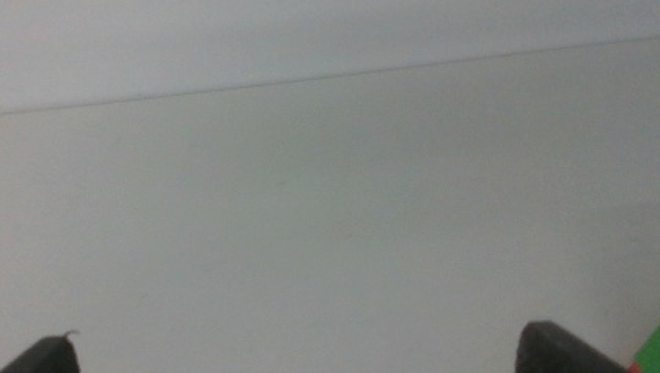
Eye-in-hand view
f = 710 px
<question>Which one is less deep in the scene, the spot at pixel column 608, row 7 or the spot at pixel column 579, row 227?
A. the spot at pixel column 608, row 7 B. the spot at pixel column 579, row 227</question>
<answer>B. the spot at pixel column 579, row 227</answer>
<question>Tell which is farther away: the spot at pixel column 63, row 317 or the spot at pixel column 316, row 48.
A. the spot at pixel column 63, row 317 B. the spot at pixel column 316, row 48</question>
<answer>B. the spot at pixel column 316, row 48</answer>
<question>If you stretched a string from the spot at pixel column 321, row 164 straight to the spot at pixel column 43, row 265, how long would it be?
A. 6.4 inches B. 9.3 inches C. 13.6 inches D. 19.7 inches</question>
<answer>B. 9.3 inches</answer>
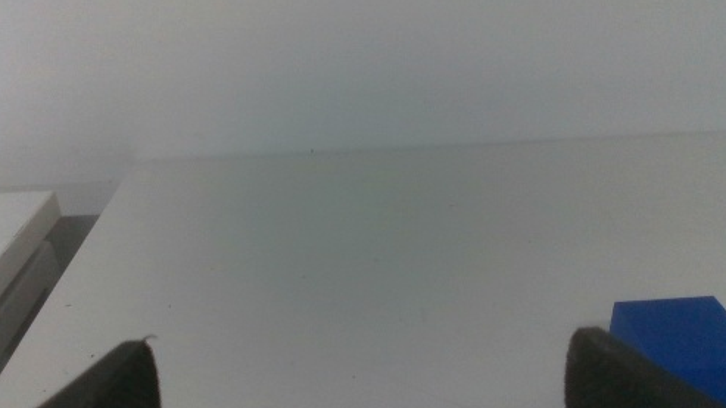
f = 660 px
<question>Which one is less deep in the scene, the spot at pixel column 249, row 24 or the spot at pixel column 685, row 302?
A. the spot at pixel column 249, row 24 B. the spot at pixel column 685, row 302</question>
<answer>B. the spot at pixel column 685, row 302</answer>
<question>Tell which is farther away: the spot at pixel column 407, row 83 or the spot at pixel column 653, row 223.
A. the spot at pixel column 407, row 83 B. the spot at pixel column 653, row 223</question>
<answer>A. the spot at pixel column 407, row 83</answer>
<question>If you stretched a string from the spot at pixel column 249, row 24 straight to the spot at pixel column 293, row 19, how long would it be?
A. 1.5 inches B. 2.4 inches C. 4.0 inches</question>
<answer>A. 1.5 inches</answer>
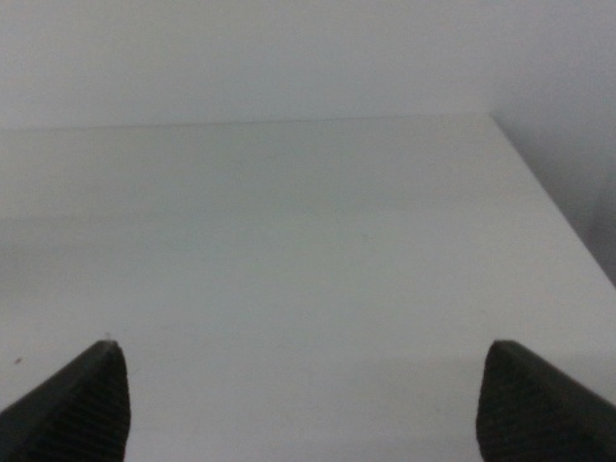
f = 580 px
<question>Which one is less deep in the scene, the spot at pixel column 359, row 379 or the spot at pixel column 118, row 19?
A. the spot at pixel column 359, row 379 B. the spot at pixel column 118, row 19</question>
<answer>A. the spot at pixel column 359, row 379</answer>
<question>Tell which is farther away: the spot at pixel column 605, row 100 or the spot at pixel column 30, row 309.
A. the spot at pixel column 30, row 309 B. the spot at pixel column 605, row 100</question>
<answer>B. the spot at pixel column 605, row 100</answer>
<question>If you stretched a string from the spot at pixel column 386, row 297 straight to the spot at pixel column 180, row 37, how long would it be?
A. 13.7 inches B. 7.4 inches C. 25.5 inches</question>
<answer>A. 13.7 inches</answer>
